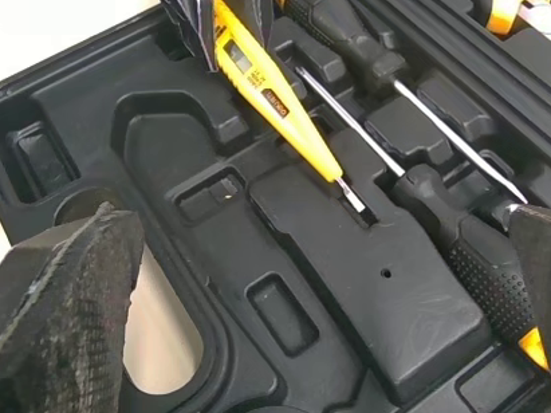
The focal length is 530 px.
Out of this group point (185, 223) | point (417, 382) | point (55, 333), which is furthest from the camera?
point (185, 223)

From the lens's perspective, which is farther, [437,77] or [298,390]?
[437,77]

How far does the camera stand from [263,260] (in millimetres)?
196

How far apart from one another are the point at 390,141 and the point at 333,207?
3.7 centimetres

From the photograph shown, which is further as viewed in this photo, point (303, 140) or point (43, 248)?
point (303, 140)

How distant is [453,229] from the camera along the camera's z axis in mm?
181

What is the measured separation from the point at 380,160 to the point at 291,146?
37 mm

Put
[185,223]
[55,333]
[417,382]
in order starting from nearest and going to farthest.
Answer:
[55,333], [417,382], [185,223]

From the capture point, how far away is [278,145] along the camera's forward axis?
0.218 metres

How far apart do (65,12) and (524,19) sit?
23.4 cm

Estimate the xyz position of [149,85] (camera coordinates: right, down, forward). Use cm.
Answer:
(-5.6, -5.4, 23.0)

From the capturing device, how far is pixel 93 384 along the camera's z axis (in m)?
0.073

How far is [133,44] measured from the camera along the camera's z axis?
239 mm

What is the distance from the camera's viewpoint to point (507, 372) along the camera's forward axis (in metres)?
0.168

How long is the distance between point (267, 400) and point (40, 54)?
0.689ft

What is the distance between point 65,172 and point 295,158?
99 millimetres

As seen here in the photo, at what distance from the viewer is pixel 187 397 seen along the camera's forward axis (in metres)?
0.160

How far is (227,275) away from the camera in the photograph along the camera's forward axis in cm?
19.4

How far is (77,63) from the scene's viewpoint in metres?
0.232

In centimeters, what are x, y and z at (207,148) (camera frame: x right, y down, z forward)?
(-2.9, -2.5, 22.2)

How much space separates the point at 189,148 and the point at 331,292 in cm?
9.0

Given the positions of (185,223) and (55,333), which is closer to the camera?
(55,333)

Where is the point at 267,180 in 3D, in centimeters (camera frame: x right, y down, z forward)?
(-0.3, -1.0, 20.0)
